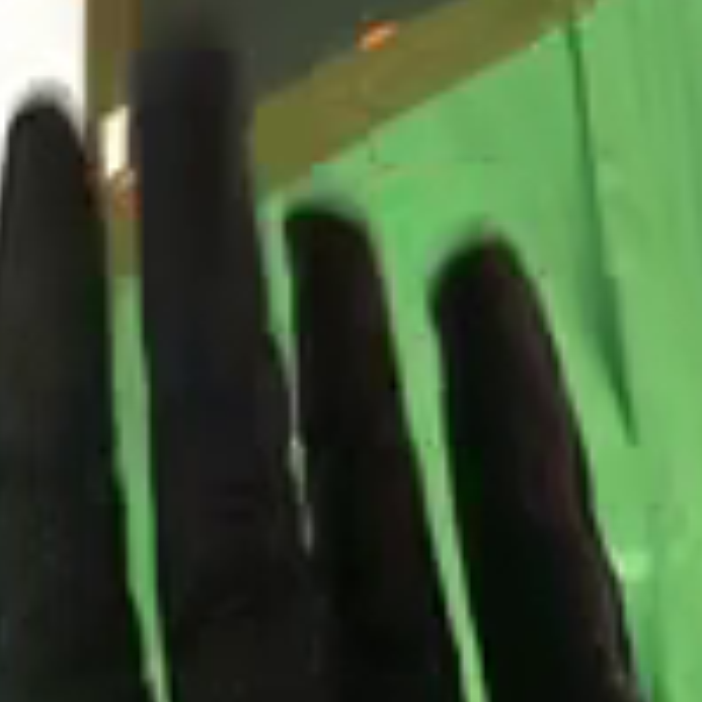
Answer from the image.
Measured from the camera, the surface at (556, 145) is 4 ft away.
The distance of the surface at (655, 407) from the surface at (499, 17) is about 3 ft.
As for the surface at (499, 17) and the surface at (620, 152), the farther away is the surface at (620, 152).
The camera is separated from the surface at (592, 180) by 5 ft.
